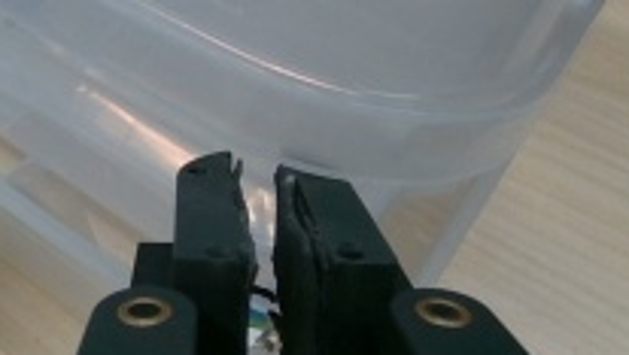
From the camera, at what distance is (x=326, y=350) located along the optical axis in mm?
82

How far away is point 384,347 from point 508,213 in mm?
225

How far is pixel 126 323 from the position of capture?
6.9 cm

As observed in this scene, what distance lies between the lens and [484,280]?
0.273 metres

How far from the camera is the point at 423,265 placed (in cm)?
26.9

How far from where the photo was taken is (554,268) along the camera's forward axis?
27.8 centimetres

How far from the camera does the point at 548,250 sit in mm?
283

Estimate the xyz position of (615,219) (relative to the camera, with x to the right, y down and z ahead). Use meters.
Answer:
(0.120, 0.017, 0.294)

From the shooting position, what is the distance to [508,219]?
0.949 feet

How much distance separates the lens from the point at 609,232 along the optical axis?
290mm

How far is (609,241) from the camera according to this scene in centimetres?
28.8

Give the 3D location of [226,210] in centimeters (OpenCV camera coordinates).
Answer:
(-1.3, 0.5, 9.2)

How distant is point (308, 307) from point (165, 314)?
20 millimetres

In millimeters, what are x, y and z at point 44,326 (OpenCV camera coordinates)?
(-104, 58, 243)
